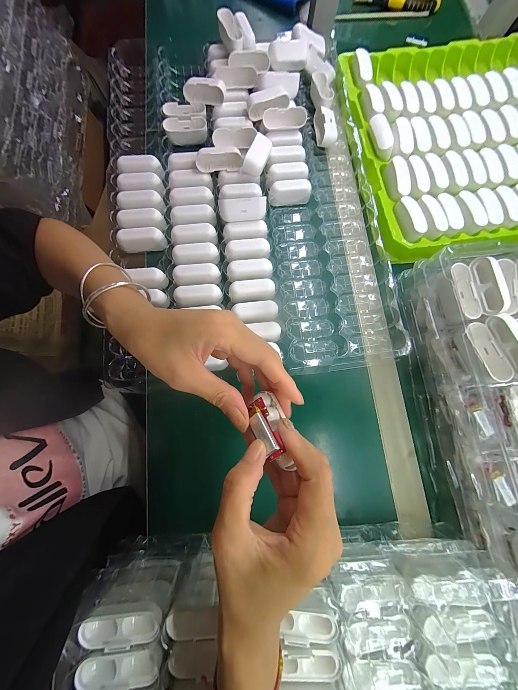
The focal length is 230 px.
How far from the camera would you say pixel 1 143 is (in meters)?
0.485

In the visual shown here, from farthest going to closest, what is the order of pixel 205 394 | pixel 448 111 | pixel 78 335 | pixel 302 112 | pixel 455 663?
pixel 78 335, pixel 448 111, pixel 302 112, pixel 455 663, pixel 205 394

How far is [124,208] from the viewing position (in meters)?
0.334

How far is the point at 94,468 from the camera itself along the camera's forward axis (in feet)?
0.979

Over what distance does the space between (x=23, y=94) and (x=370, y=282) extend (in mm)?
908

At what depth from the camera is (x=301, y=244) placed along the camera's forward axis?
1.179ft

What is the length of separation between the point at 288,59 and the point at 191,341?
1.700ft

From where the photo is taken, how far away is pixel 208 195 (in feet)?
1.134

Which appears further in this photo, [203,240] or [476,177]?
[476,177]

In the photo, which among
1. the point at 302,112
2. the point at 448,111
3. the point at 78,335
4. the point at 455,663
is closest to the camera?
the point at 455,663

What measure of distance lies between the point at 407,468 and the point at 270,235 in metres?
0.360

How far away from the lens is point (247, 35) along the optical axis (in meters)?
0.378

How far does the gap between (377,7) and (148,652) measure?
1021 mm

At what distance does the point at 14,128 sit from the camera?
0.523 meters

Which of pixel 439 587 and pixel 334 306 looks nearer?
pixel 439 587

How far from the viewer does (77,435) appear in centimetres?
29.2

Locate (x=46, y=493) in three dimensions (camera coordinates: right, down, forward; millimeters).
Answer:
(-195, 137, 208)

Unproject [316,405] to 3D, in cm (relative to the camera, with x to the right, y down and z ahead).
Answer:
(8.1, 8.7, 33.0)

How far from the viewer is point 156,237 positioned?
1.076 ft

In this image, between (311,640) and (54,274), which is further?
(54,274)

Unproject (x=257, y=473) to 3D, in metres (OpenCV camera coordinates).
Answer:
(-0.001, 0.083, 0.147)

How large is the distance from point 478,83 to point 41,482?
2.670 feet

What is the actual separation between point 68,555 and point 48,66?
115.3 cm
